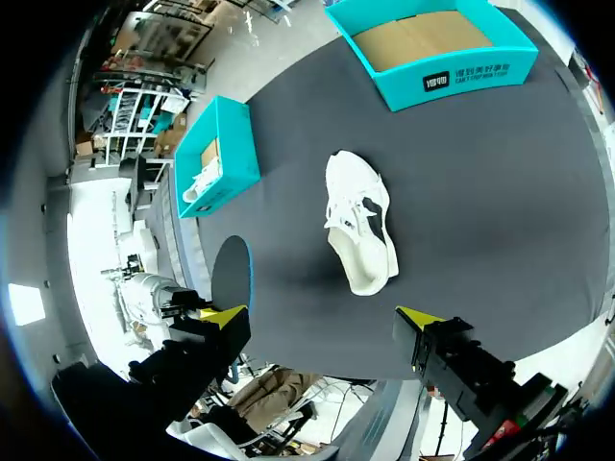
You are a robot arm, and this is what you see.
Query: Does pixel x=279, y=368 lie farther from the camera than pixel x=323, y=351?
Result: yes
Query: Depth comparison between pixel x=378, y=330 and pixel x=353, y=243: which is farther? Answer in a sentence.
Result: Looking at pixel x=378, y=330 and pixel x=353, y=243, the one further back is pixel x=378, y=330.
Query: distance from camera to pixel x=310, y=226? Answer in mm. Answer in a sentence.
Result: From the viewpoint of this photo, pixel x=310, y=226 is 497 mm away.
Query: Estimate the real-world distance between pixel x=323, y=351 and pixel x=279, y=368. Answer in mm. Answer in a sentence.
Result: distance from pixel x=323, y=351 to pixel x=279, y=368 is roughly 1365 mm
